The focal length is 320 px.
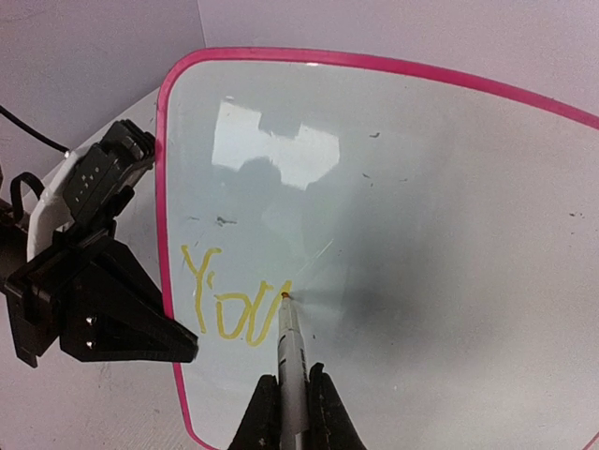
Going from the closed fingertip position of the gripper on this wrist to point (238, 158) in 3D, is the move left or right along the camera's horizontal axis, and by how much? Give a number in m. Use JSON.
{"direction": "left", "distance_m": 0.027}

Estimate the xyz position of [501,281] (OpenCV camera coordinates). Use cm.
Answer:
(10.5, 2.8, 13.7)

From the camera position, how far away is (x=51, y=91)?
0.428 metres

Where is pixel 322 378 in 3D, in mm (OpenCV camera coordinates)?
(8, 43, 83)

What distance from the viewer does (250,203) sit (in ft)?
0.488

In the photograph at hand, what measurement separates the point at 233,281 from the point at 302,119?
0.290 ft

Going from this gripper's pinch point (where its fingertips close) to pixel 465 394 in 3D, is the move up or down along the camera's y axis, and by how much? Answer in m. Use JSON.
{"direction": "down", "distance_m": 0.055}

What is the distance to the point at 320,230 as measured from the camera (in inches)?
5.78

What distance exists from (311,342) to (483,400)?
0.410ft

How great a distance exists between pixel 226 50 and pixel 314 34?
0.461 metres

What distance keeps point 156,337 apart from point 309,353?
0.297ft

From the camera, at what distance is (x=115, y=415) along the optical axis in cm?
25.2

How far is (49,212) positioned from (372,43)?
1.609 ft

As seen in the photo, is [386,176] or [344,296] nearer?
[386,176]

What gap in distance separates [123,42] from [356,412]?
689 mm

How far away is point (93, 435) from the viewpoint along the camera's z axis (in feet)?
0.774

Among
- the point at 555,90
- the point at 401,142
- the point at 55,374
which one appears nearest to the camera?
the point at 401,142

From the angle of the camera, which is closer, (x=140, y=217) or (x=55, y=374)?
(x=55, y=374)

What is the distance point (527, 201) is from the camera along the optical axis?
12.2 cm

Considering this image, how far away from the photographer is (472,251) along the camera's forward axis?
0.136 meters

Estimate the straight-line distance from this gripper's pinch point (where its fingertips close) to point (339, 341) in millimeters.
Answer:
76

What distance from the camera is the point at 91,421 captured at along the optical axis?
0.245 m

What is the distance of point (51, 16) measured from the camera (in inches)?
13.88

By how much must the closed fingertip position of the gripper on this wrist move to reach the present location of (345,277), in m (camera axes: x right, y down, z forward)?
(0.023, -0.026, 0.058)

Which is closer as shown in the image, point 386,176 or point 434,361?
point 386,176

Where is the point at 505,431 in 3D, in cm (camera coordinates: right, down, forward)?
(16.1, 15.5, 17.1)

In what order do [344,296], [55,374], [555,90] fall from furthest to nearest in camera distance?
[555,90], [55,374], [344,296]
